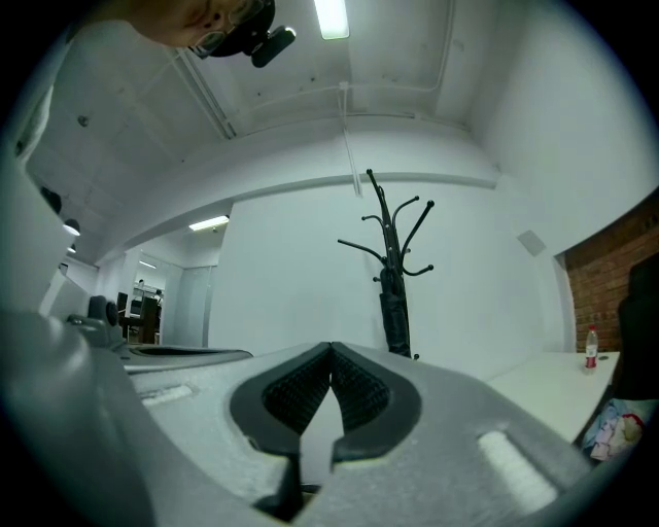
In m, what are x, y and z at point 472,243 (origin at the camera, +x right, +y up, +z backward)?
(0.967, 0.124, -0.850)

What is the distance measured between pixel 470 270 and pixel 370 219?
73.4 cm

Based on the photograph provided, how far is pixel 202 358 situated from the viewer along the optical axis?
0.261 ft

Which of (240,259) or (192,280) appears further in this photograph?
(192,280)

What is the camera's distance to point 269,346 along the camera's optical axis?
790 mm

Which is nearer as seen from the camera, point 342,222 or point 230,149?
point 342,222

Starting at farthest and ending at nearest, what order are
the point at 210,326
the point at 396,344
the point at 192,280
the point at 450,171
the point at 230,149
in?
the point at 192,280, the point at 230,149, the point at 450,171, the point at 210,326, the point at 396,344

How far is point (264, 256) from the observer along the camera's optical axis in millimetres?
1001

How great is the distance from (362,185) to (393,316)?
1.021 m

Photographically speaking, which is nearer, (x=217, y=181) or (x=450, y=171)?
(x=450, y=171)

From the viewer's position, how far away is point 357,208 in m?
1.047

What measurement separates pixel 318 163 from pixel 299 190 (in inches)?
12.57

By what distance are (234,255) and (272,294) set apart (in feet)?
1.502

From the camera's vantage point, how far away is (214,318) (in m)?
0.884

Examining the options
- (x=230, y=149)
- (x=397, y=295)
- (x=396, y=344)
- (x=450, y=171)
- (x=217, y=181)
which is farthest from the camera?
(x=230, y=149)

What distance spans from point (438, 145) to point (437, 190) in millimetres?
660

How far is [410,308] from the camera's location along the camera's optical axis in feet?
2.545

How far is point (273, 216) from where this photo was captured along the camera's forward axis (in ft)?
3.668

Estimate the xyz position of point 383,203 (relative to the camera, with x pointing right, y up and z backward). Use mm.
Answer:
(218, 243, -609)

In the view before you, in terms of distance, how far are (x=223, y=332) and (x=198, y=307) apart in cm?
360.7

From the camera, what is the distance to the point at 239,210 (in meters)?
1.206

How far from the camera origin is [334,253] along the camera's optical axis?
94.5 centimetres

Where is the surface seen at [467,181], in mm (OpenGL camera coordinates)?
(1202, 703, -1015)
